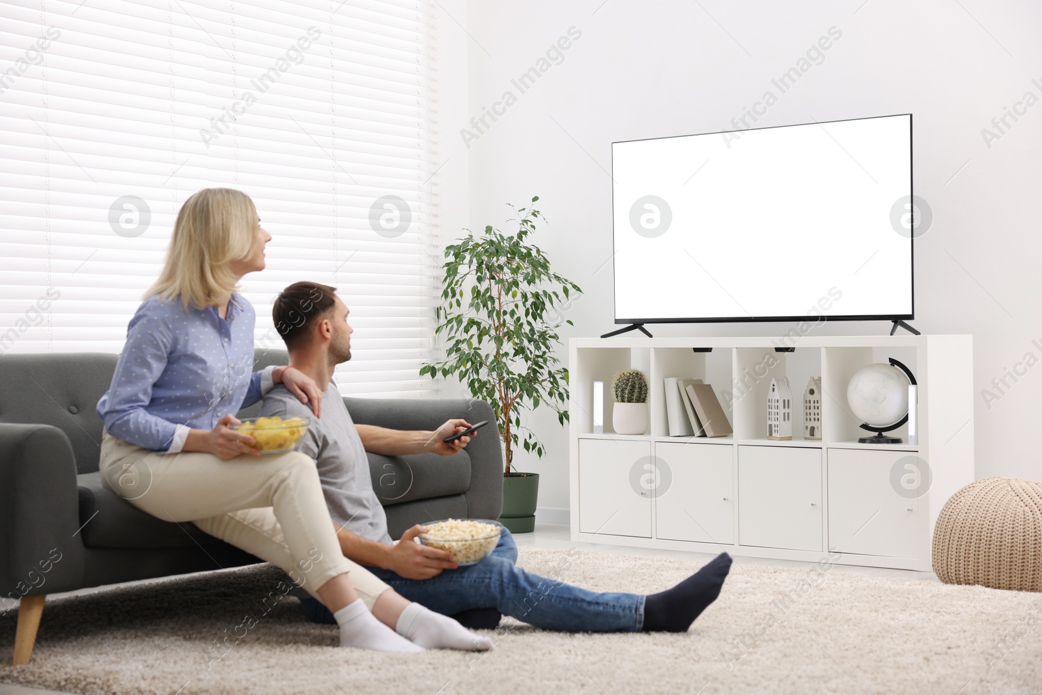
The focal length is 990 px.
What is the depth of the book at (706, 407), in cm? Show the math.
Edge pixels: (697, 383), (721, 436)
Actual size ~ 22.4 cm
Size in the image = sqrt((721 - 697)**2 + (436 - 383)**2) = 58 px
Distance from the camera = focal length * actual size / size in the image = 990 * 22.4 / 58 = 382.3 cm
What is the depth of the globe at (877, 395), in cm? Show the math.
Edge pixels: (877, 363), (877, 427)
Actual size ~ 22.2 cm
Size in the image = 427 - 363 = 64 px
Distance from the camera = focal length * actual size / size in the image = 990 * 22.2 / 64 = 343.4 cm
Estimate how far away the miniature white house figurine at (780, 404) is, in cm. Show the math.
Edge pixels: (779, 378), (779, 439)
Actual size ~ 22.6 cm
Size in the image = 439 - 378 = 61 px
Distance from the camera = focal length * actual size / size in the image = 990 * 22.6 / 61 = 366.8 cm
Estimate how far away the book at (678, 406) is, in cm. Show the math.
Edge pixels: (675, 377), (681, 436)
Actual size ~ 23.0 cm
Size in the image = sqrt((681 - 675)**2 + (436 - 377)**2) = 59 px
Distance from the camera = focal length * actual size / size in the image = 990 * 23.0 / 59 = 385.9 cm
